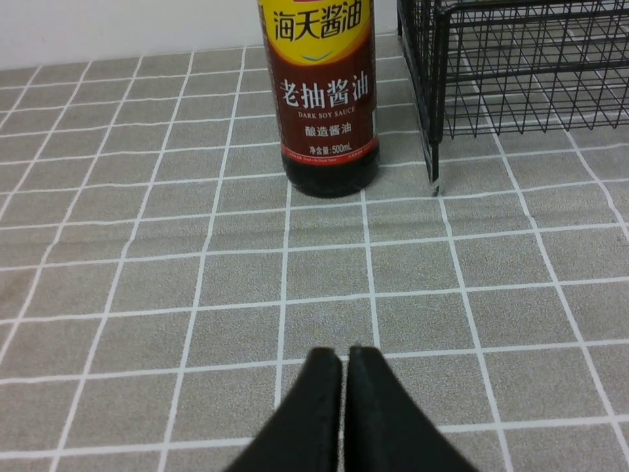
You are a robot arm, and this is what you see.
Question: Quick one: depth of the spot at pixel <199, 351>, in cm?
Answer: About 30.2 cm

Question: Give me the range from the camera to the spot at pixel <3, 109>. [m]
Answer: About 0.519 m

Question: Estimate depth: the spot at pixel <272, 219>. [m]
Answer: About 0.376 m

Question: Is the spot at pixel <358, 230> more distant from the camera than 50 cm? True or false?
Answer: False

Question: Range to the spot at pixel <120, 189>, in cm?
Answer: About 41.6 cm

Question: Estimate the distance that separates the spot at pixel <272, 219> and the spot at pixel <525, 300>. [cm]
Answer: About 16.0 cm

